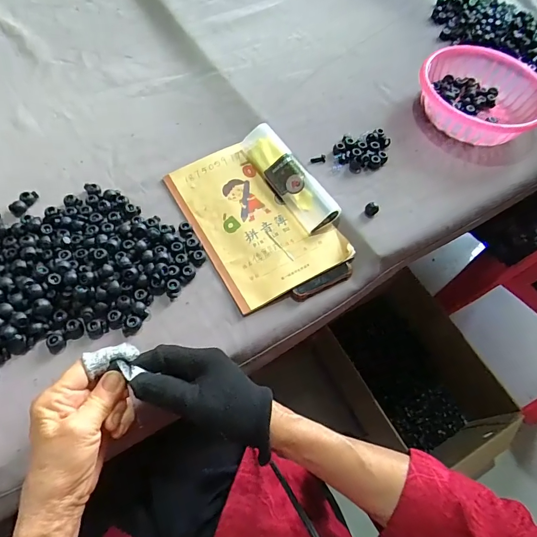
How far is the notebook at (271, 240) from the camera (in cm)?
44.6
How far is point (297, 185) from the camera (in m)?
0.452
